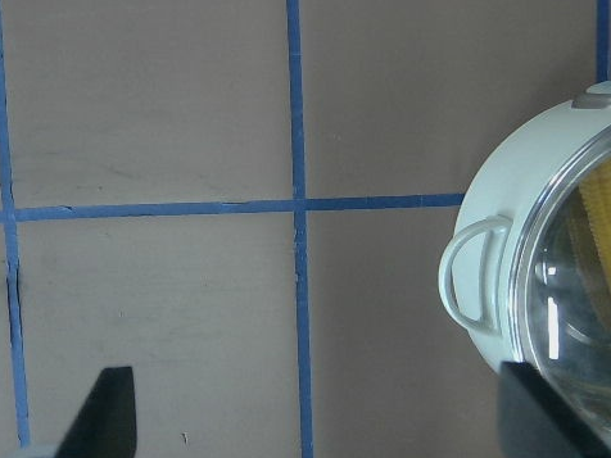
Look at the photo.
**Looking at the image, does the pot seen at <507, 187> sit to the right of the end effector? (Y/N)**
Y

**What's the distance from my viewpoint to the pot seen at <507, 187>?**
38.3 centimeters or so.

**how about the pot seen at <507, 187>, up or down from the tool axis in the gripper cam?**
I'd say up.

